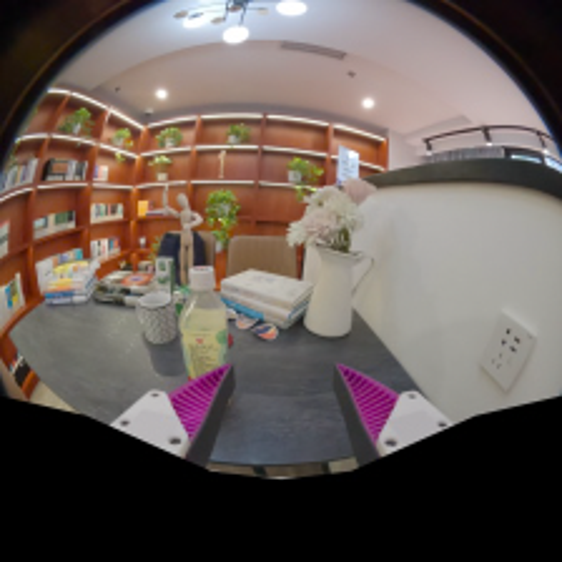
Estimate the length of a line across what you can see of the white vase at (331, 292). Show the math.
Actual size: about 8.5 cm
Edges: (315, 290), (349, 296)
Apparent size = sqrt((349 - 315)^2 + (296 - 290)^2) = 35 px
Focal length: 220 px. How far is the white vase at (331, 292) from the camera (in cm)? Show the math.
Distance = focal length * actual size / apparent size = 220 * 8.5 / 35 = 53.4 cm
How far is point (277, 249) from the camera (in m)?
1.295
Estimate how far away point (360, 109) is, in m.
1.859
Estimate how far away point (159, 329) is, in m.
0.410
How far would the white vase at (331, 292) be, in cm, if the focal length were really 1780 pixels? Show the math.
Distance = focal length * actual size / apparent size = 1780 * 8.5 / 35 = 432.3 cm
